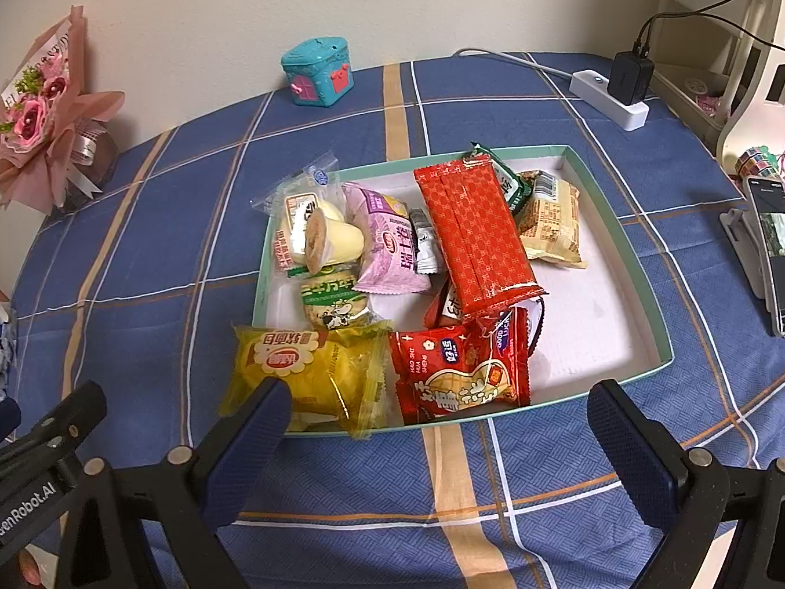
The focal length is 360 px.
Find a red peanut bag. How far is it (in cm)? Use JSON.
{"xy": [460, 371], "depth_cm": 20.2}
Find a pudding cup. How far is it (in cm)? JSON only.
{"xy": [332, 238], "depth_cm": 24.4}
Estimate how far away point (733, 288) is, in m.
0.262
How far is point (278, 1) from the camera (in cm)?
38.9
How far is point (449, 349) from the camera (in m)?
0.207
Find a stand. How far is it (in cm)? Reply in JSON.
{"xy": [743, 251], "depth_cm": 28.1}
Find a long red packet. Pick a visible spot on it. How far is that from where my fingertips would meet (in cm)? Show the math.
Where the fingertips would meet: at (439, 373), depth ≈ 12.9 cm
Long red packet: at (474, 229), depth ≈ 24.6 cm
Ahead = object depth - fingertip depth = 24.6 - 12.9 = 11.7 cm
Right of the fingertips ≈ 2.5 cm
Down from the fingertips ≈ -6.8 cm
Straight-line distance = √(ahead² + right² + down²) = √(11.7² + 2.5² + (-6.8)²) = 13.8 cm
